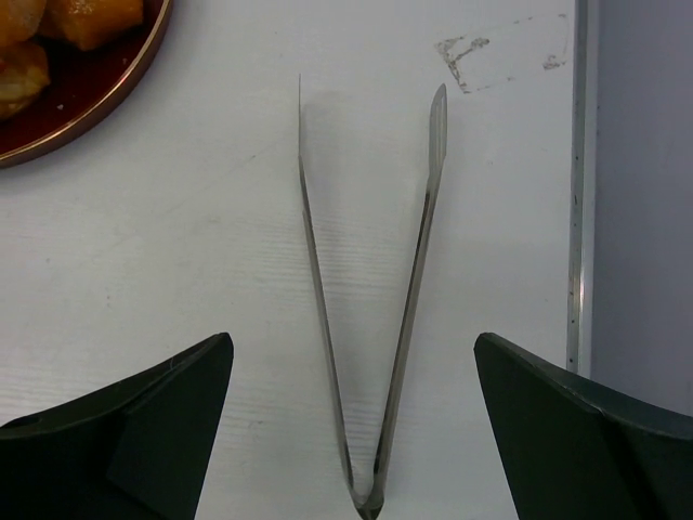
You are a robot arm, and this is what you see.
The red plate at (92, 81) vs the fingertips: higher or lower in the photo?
higher
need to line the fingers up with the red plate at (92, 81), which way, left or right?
left
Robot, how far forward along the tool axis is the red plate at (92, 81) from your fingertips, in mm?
about 187 mm
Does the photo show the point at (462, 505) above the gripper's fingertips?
no
